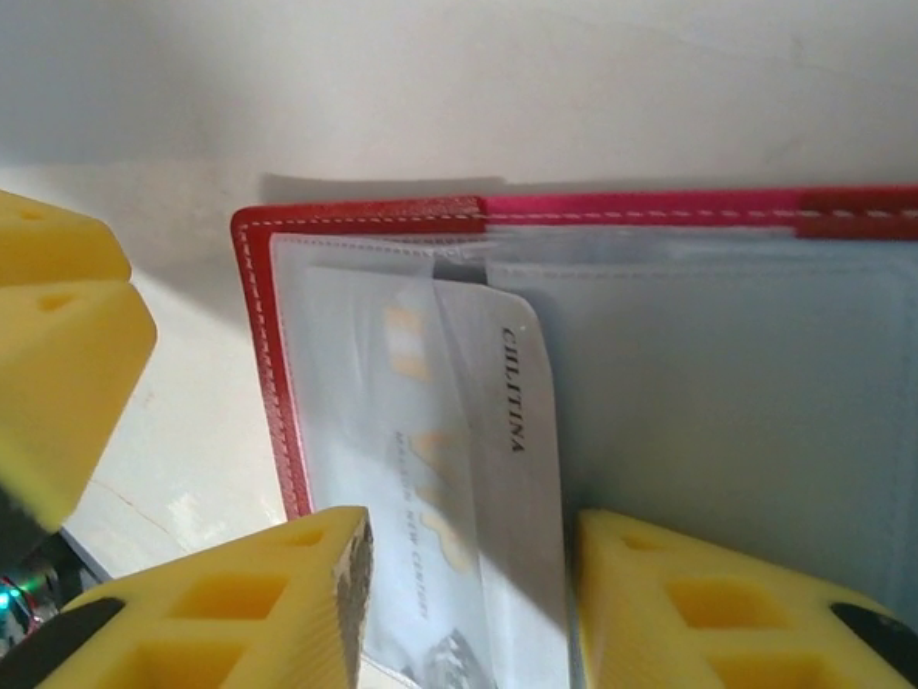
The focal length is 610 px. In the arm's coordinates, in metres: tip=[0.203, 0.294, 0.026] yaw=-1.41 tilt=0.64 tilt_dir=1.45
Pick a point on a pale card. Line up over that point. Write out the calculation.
Pale card: pixel (476, 412)
Going straight down, the gripper lands at: (489, 520)
Error right in the image ≈ -0.003 m
Error up in the image ≈ 0.018 m
Image right, in the arm's axes = (cos(yaw), sin(yaw)) = (cos(-1.41), sin(-1.41)) = (0.160, -0.987)
Image up, in the arm's axes = (-sin(yaw), cos(yaw)) = (0.987, 0.160)
Move = error right × image right + error up × image up = -0.003 × (0.160, -0.987) + 0.018 × (0.987, 0.160) = (0.017, 0.006) m
Target = tip + move = (0.203, 0.294) + (0.017, 0.006) = (0.220, 0.300) m
Length of the move = √(0.017² + 0.006²) = 0.018 m
Lined up to begin with (within 0.02 m)? 0.018 < 0.02, so yes
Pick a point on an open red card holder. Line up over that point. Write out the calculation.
Open red card holder: pixel (361, 220)
Going straight down, the gripper lands at: (489, 520)
Error right in the image ≈ -0.032 m
Error up in the image ≈ 0.045 m
Image right, in the arm's axes = (cos(yaw), sin(yaw)) = (cos(-1.41), sin(-1.41)) = (0.160, -0.987)
Image up, in the arm's axes = (-sin(yaw), cos(yaw)) = (0.987, 0.160)
Move = error right × image right + error up × image up = -0.032 × (0.160, -0.987) + 0.045 × (0.987, 0.160) = (0.039, 0.039) m
Target = tip + move = (0.203, 0.294) + (0.039, 0.039) = (0.242, 0.333) m
Length of the move = √(0.039² + 0.039²) = 0.055 m
Lined up to begin with (within 0.02 m)? 0.055 ≥ 0.02, so no
